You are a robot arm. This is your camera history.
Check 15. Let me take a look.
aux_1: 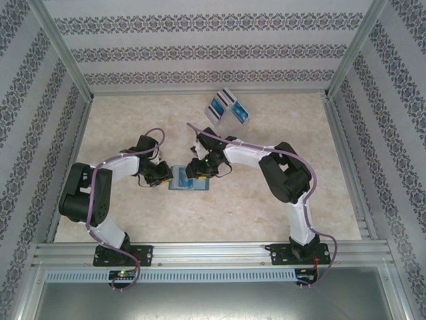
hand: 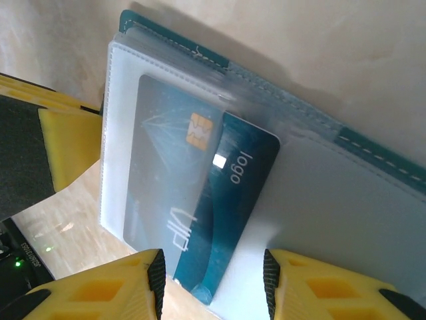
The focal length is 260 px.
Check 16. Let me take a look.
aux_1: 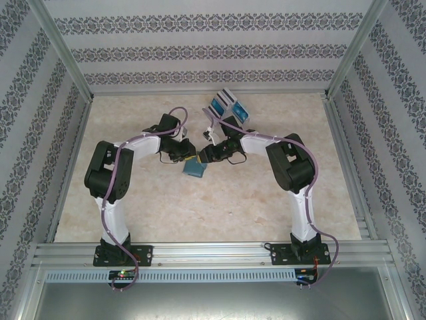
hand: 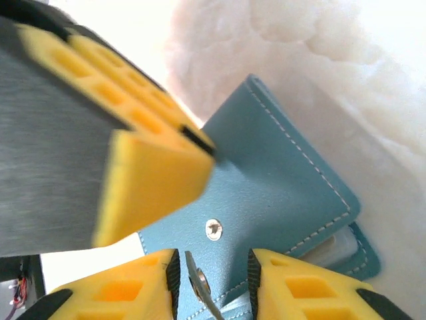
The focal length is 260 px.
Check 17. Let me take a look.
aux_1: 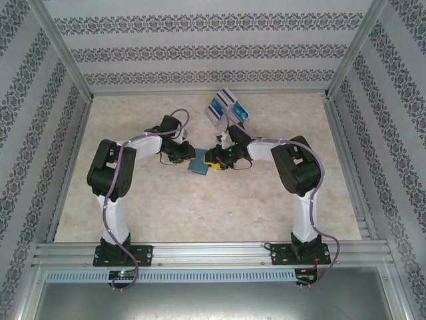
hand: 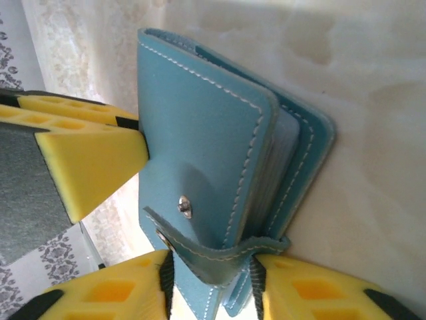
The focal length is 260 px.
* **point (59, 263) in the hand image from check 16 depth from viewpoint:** 312 millimeters
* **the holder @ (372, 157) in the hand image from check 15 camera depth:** 70 millimeters
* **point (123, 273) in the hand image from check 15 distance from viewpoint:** 71 millimeters
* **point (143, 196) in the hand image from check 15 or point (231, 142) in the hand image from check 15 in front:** point (231, 142) in the hand image from check 15
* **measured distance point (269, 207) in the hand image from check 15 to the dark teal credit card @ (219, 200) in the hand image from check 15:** 17 millimeters
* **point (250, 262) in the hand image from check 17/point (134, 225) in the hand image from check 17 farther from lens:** point (134, 225) in the hand image from check 17
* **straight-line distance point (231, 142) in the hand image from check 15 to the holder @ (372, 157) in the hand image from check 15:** 40 millimeters
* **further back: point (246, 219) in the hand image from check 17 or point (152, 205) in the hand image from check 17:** point (152, 205) in the hand image from check 17
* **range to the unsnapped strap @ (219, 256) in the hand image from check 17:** 78 millimeters
